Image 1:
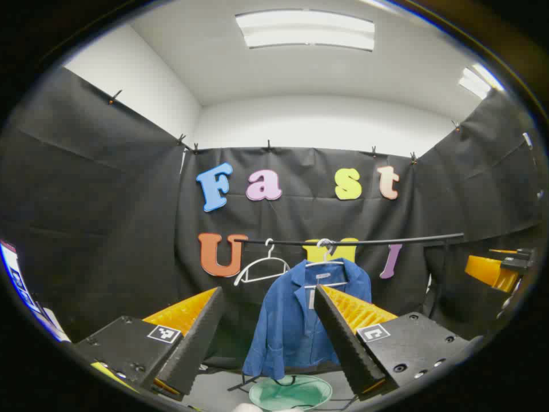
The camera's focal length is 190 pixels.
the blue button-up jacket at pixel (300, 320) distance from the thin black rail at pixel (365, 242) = 36.0 centimetres
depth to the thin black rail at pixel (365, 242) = 49.3 centimetres
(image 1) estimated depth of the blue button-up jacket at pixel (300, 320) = 49.1 centimetres
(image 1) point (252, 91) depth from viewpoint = 182.1 centimetres
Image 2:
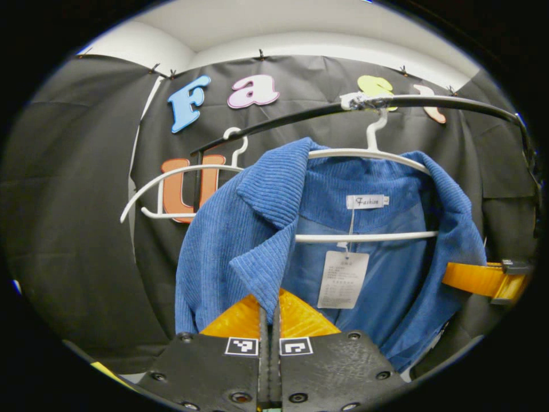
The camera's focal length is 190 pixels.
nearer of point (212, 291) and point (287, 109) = Point (212, 291)
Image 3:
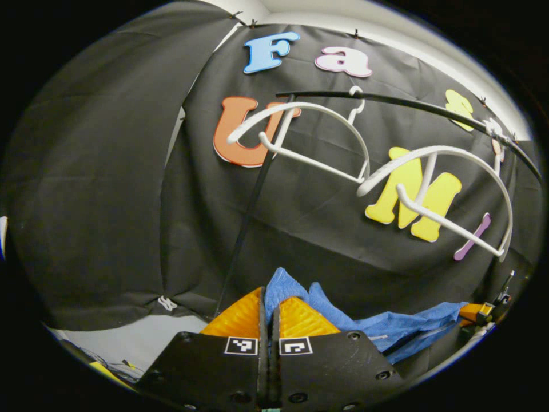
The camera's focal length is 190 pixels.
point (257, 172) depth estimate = 58.9 centimetres
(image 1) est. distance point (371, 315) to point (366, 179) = 115.2 centimetres
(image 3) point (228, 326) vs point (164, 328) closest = Point (228, 326)
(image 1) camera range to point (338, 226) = 102.6 centimetres
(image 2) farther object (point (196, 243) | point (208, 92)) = Point (208, 92)
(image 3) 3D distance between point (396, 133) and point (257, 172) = 50.4 centimetres
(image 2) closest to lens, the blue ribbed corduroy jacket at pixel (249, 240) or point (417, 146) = The blue ribbed corduroy jacket at pixel (249, 240)
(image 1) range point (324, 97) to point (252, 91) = 88.7 centimetres
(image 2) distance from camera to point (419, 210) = 16.1 centimetres
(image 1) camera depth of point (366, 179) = 107.1 centimetres
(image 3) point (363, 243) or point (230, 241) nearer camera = Point (363, 243)
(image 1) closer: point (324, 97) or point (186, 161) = Point (186, 161)
